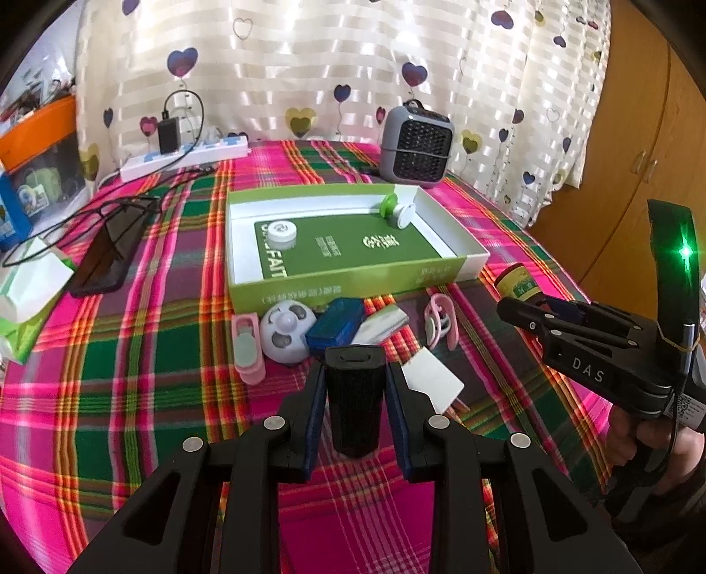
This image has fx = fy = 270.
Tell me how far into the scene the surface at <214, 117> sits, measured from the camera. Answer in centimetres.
40.9
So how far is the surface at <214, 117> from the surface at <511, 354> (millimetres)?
629
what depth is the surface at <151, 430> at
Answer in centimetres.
12.0
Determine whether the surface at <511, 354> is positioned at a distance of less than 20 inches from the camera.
Yes.
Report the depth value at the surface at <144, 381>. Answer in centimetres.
14.0
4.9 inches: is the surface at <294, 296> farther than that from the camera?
Yes.
